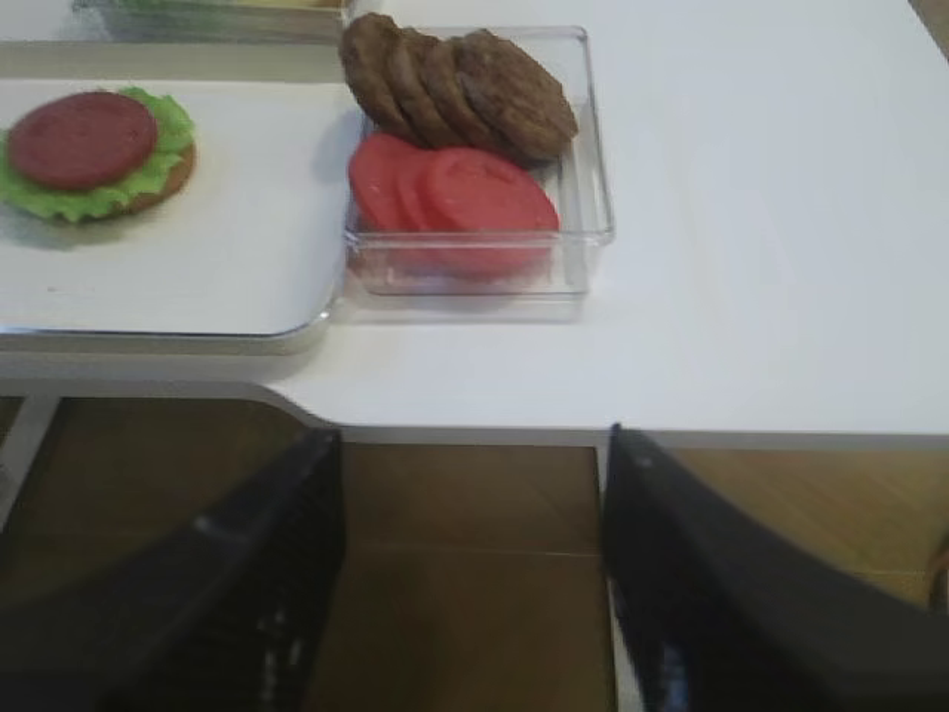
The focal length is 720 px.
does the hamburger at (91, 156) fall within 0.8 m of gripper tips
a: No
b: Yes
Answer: b
